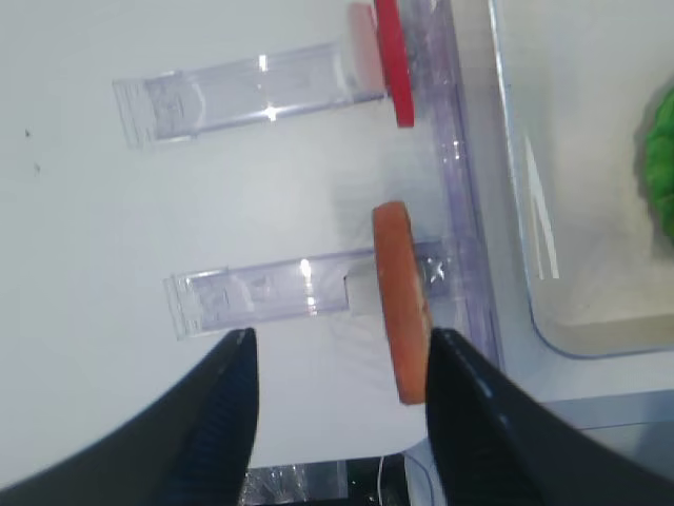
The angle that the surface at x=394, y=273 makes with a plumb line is 63°.
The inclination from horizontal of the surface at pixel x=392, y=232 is 60°.
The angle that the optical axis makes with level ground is 77°.
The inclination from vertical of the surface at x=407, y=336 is 80°.
